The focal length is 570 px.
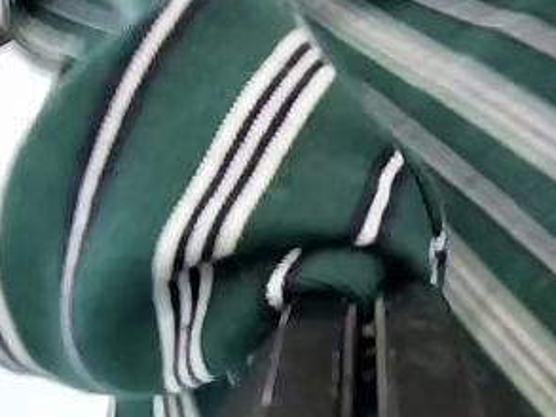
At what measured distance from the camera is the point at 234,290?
0.272 feet

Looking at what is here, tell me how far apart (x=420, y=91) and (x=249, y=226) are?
0.130 metres

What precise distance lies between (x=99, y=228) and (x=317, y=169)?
0.032 meters

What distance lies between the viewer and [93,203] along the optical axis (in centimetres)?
8.8

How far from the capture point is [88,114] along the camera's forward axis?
0.088 meters

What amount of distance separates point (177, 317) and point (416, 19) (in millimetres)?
168

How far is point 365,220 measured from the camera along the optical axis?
81 mm

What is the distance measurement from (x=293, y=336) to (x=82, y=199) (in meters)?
0.037

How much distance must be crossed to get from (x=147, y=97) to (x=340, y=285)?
3.9 cm

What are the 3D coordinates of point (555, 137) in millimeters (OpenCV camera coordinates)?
(74, -19, 145)

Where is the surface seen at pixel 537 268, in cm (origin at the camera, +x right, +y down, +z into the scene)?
(6.5, 1.5, 13.7)

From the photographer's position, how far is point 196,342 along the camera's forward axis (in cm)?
8.7

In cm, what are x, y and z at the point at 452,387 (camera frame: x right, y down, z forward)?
(1.9, 2.0, 6.2)

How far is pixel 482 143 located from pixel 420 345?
0.107m

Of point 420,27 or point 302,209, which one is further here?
point 420,27

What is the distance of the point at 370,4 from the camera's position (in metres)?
0.232

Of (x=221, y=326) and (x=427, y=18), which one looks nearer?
(x=221, y=326)

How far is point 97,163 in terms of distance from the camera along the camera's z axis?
0.288 ft

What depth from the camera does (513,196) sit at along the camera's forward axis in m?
0.146

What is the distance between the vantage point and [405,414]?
0.060 meters

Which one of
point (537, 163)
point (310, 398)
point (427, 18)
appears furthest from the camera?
point (427, 18)

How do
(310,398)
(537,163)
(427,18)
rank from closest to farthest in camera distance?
(310,398) → (537,163) → (427,18)

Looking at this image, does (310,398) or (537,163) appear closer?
(310,398)
